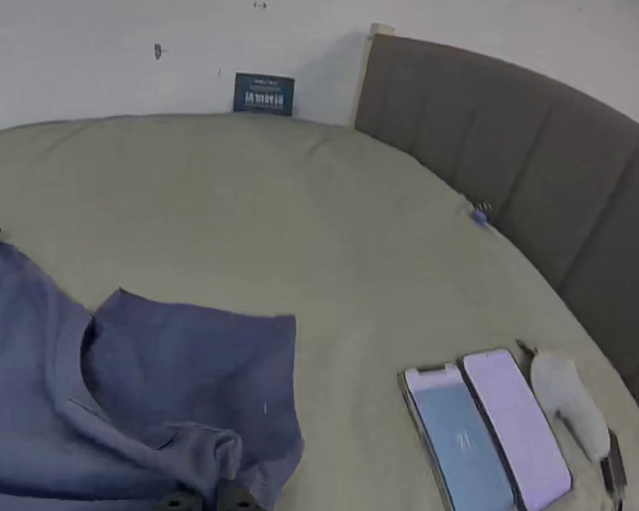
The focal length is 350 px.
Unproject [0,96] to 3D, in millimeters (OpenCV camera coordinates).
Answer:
(-829, -524, 667)

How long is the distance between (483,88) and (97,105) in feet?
3.093

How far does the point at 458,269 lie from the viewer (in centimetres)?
44.5

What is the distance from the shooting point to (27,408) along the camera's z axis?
15.1 cm

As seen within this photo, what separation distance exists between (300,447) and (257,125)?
0.795 metres

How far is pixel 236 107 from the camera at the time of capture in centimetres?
99.8

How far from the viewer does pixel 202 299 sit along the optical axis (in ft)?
0.980

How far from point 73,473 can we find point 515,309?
0.471 metres

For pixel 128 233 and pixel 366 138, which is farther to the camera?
pixel 366 138

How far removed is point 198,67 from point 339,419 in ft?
3.236

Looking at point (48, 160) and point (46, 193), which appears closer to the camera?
point (46, 193)

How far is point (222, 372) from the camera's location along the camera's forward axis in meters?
0.219

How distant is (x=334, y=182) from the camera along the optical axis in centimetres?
58.4

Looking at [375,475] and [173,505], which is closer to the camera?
[173,505]

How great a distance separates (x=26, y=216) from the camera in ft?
1.129

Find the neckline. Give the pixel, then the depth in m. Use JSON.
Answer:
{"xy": [80, 370], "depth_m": 0.182}

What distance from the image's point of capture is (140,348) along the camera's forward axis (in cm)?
21.9

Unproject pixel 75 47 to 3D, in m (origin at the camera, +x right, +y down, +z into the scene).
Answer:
(-0.589, -0.616, 0.715)
